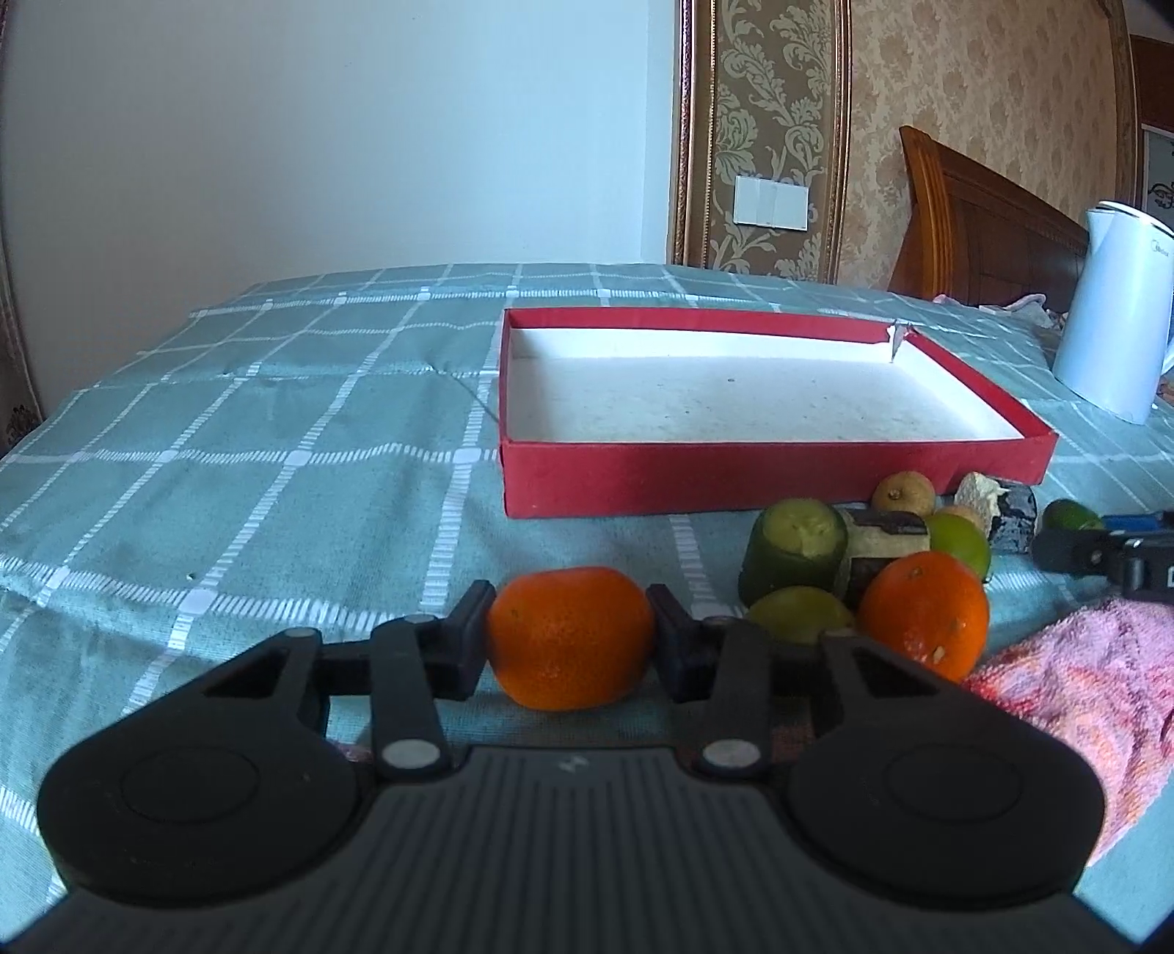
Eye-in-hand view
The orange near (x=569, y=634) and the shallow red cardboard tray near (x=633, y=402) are 20.4 cm apart.
